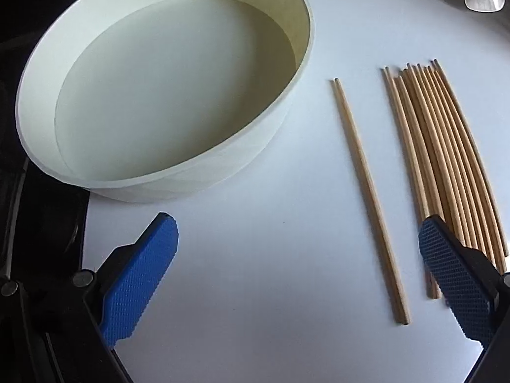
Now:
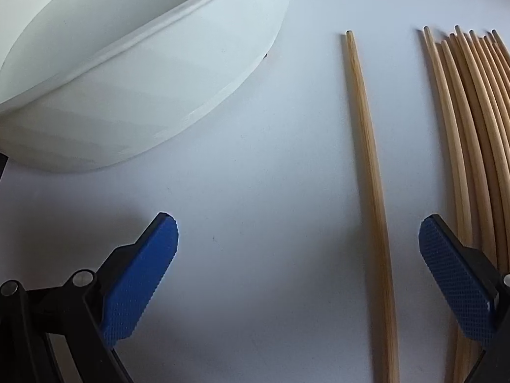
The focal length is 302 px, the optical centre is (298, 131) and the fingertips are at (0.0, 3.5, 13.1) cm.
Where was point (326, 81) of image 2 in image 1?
[328, 118]
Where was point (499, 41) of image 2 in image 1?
[439, 69]
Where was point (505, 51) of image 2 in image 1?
[444, 77]
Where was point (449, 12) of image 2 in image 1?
[401, 45]
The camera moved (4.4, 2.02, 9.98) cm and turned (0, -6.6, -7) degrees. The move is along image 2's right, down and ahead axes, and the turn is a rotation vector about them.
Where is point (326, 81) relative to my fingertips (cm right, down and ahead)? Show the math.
Same point in image 1: (328, 118)
Lens distortion: small
Corrected for the turn = (328, 118) rotated by (0, 6.6, 7) degrees = (365, 124)
Parallax in y = 124 − 81 = 43 px
Pixels from centre = 124 − 131 = -7 px
Depth = (focal length × move down − pixels from centre × move ahead) ÷ parallax = (302 × 2.02 − (-7) × 9.98) ÷ 43 = (610.04 − (-69.86)) ÷ 43 = 679.9 ÷ 43 = 15.8 cm
Right of the camera = (x − centre x) × depth ÷ focal length = (326 − 298) × 15.8 ÷ 302 = 1.5 cm
Down from the camera = (y − centre y) × depth ÷ focal length = (81 − 131) × 15.8 ÷ 302 = -2.6 cm
From the fingertips = (right, down, depth) − fingertips = (1.5, -2.6, 15.8) − (0.0, 3.5, 13.1) = (1.5, -6.1, 2.7) cm
If I closed now, would that point be between the fingertips? no
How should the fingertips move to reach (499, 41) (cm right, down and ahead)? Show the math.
Same point in image 1: (439, 69)
Lens distortion: too large to triangulate
Depth by eye ≈ 18.5 cm
Right of the camera ≈ 15.3 cm
Down from the camera ≈ -6.8 cm
From the fingertips = (right, down, depth) − fingertips = (15.3, -6.8, 18.5) − (0.0, 3.5, 13.1) = (15.3, -10.3, 5.4) cm
If I closed now, would that point be between the fingertips? no
